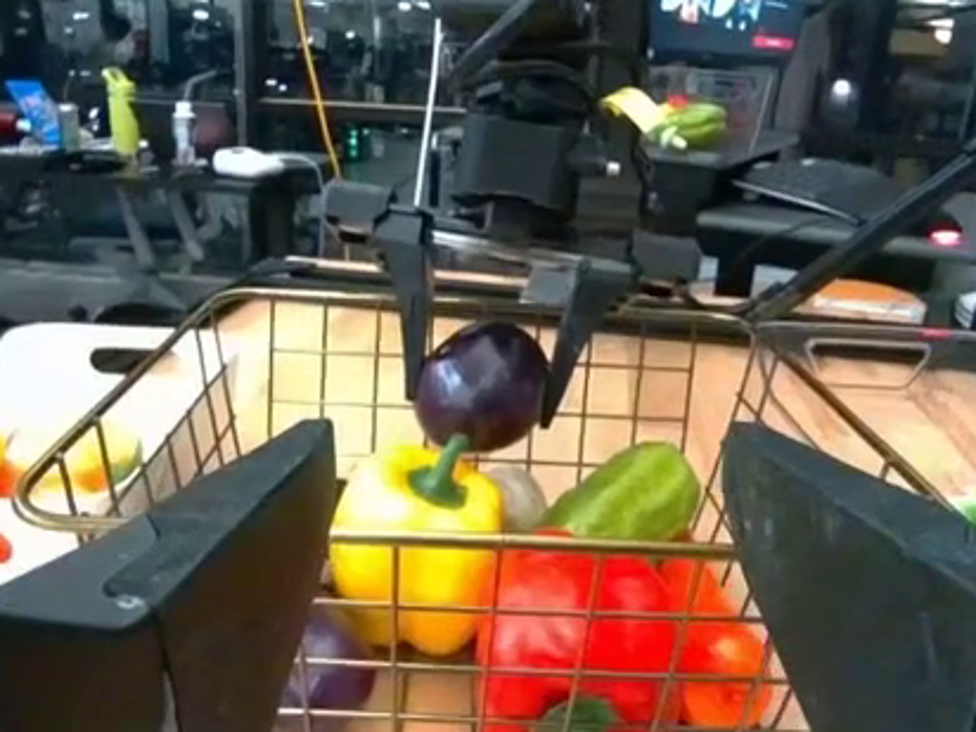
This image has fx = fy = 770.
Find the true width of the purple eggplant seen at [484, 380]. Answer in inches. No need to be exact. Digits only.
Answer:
2
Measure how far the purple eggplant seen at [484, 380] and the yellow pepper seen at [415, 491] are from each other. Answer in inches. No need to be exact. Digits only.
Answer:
2
